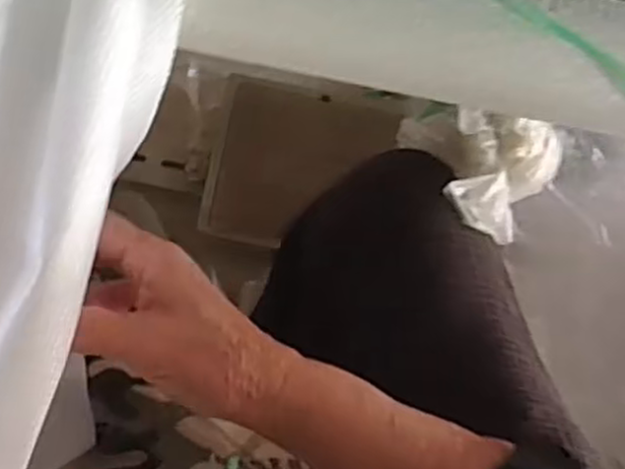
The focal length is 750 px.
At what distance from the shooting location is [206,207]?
2.996 ft

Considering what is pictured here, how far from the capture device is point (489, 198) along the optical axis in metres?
0.491

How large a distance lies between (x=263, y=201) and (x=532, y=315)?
0.310 meters

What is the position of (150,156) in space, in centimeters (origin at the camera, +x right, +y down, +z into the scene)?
(-20.8, -10.0, 93.3)

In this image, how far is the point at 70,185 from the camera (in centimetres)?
24.8

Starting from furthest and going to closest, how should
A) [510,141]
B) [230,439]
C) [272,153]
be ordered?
[272,153] > [510,141] > [230,439]

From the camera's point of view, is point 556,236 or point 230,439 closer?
point 230,439

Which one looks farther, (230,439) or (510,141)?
(510,141)

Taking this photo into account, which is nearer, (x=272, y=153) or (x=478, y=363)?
(x=478, y=363)

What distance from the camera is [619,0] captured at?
309mm

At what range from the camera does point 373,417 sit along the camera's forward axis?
337 millimetres

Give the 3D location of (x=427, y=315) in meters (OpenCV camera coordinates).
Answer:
(0.063, 0.045, 0.459)

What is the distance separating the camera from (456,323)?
438mm

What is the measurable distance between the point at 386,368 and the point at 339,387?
0.378ft

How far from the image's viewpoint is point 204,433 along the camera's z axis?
1.271ft

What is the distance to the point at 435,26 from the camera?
1.006 ft

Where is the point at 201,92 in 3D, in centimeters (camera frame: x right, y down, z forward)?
(-14.8, -19.0, 97.7)

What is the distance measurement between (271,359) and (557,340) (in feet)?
1.632

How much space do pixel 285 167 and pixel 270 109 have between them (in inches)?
2.70

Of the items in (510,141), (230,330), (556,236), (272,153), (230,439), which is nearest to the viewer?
(230,330)

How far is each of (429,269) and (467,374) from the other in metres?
0.081

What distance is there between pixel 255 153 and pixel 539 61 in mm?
596

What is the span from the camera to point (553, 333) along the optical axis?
76.9 cm
